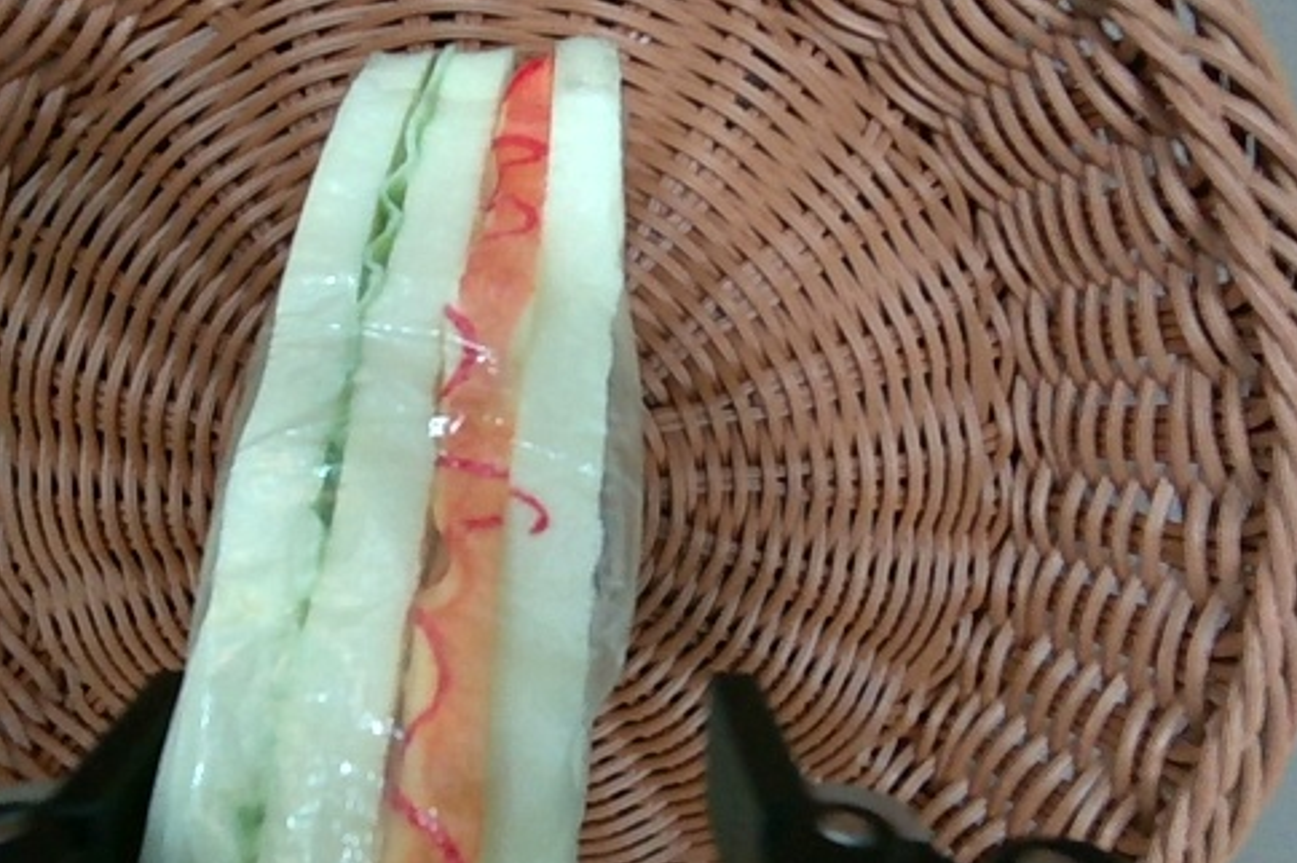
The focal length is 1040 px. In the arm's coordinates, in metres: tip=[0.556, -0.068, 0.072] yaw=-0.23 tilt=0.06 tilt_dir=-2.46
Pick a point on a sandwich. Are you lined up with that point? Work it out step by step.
Sandwich: pixel (440, 494)
Going straight down, the gripper lands at: (463, 706)
Error right in the picture: about 0.000 m
Error up in the picture: about 0.042 m
Picture right, in the arm's axes = (cos(yaw), sin(yaw)) = (cos(-0.23), sin(-0.23)) = (0.974, -0.228)
Picture up, in the arm's axes = (-sin(yaw), cos(yaw)) = (0.228, 0.974)
Move = error right * picture right + error up * picture up = 0.000 * (0.974, -0.228) + 0.042 * (0.228, 0.974) = (0.010, 0.041) m
Goal = tip + move = (0.556, -0.068) + (0.010, 0.041) = (0.566, -0.027) m
Length of the move = sqrt(0.010^2 + 0.041^2) = 0.042 m
Lined up (within 0.02 m)? 0.042 >= 0.02, so no
